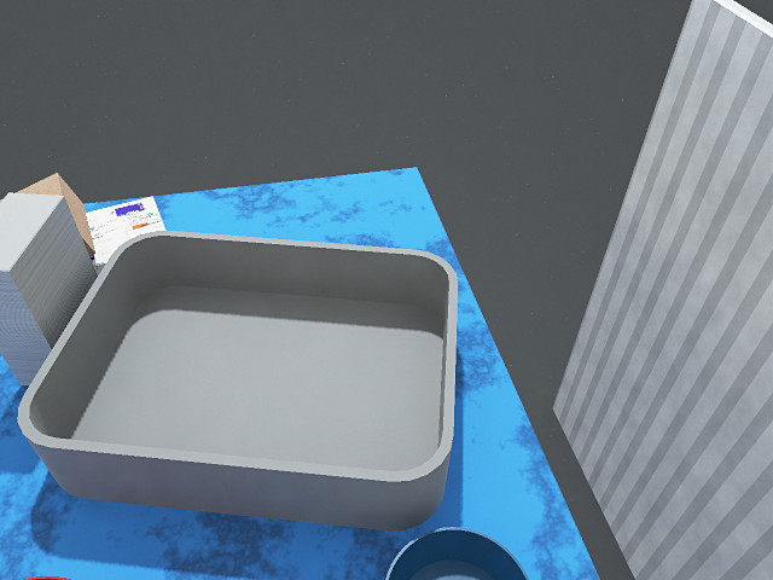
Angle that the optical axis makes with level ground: 44°
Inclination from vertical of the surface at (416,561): 21°
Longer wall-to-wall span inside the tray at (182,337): 0.281 metres
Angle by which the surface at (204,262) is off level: 90°
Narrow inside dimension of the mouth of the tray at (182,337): 0.207 metres
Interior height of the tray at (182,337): 0.062 metres
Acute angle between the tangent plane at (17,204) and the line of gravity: 90°
